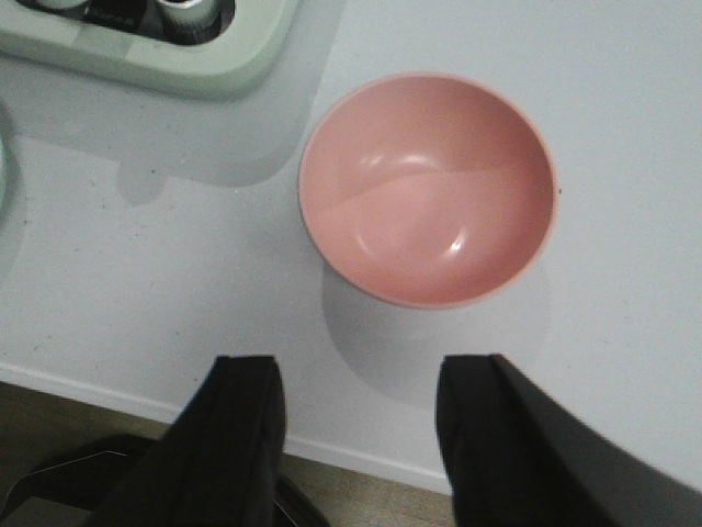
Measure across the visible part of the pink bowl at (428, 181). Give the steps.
Actual size ≈ 13.6 cm
Edges: (321, 120), (532, 261)
Size in the image = sqrt((532 - 321)^2 + (261 - 120)^2) = 254 px
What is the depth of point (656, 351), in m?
0.321
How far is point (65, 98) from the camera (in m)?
0.363
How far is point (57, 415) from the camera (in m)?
1.088
